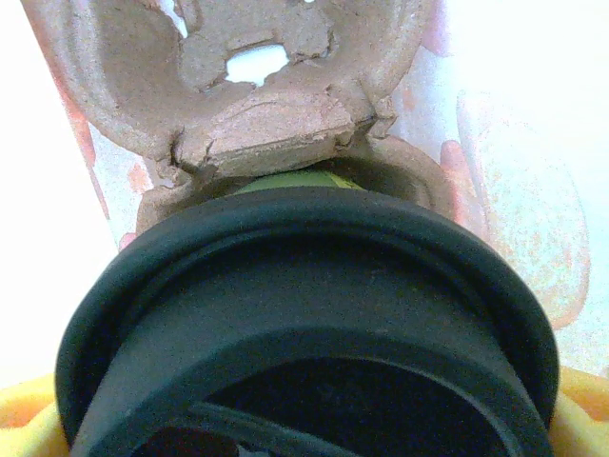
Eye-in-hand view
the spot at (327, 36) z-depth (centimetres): 13.1
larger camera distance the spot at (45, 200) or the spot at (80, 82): spot at (45, 200)
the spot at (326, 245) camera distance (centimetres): 6.1
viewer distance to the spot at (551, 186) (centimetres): 15.8
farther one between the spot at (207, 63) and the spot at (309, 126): spot at (207, 63)
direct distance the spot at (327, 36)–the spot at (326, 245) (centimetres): 9.9
